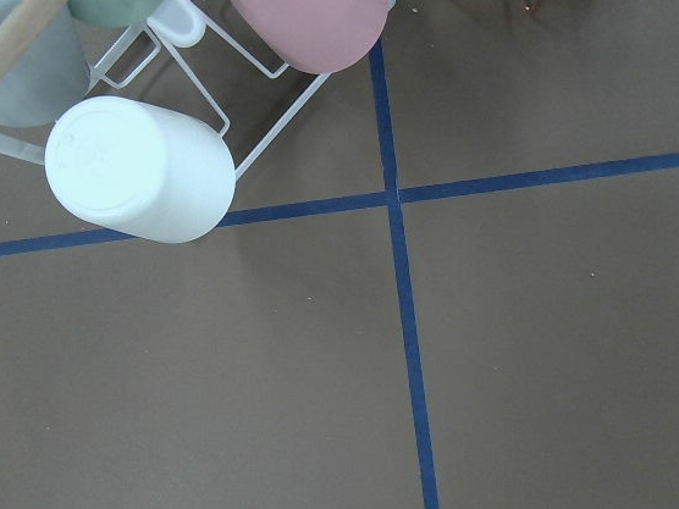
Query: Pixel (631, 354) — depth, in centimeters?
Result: Estimated at 38.4 cm.
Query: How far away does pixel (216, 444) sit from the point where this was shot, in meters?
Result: Estimated at 0.411 m.
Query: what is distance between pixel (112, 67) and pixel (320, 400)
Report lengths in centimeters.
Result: They're about 28.6 cm apart.
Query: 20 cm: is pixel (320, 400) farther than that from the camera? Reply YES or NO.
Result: YES.
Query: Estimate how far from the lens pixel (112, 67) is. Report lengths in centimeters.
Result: 41.4 cm, roughly.
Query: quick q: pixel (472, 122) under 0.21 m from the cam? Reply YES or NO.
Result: NO.
